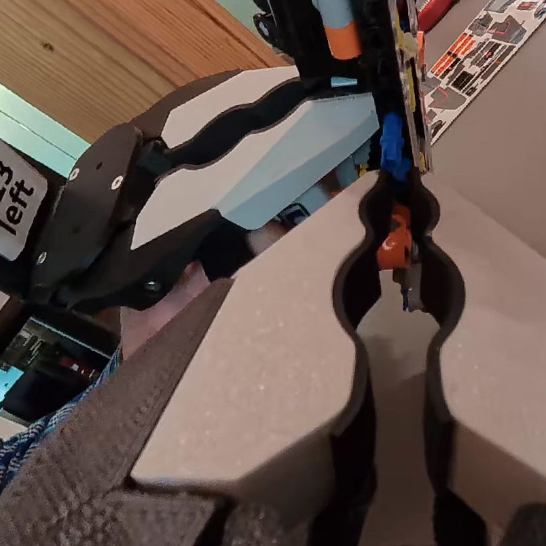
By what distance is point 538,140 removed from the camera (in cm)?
26.2

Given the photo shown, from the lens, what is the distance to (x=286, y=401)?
0.249 feet

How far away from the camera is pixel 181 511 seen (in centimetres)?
6.7

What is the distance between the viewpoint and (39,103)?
2.271ft

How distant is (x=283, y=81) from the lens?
0.176 m

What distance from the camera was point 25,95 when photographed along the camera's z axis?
0.689 metres
